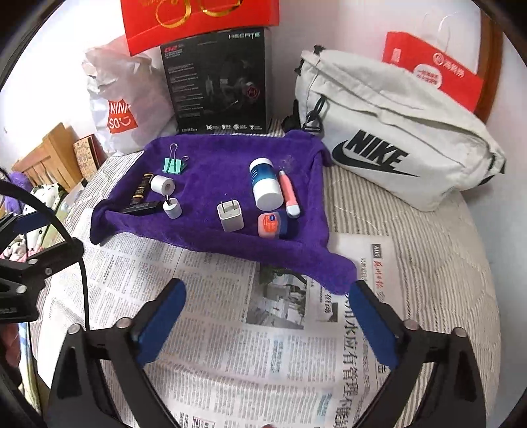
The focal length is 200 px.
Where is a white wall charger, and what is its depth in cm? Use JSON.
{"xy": [230, 216], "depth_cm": 23.3}
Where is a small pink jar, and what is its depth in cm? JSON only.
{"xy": [268, 225], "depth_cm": 23.5}
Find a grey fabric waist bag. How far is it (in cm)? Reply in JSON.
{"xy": [395, 138], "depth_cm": 22.8}
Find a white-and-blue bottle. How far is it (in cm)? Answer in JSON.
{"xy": [265, 184], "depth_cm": 25.3}
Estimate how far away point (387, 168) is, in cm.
25.9
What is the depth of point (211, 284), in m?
0.218
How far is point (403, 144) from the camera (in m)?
0.223
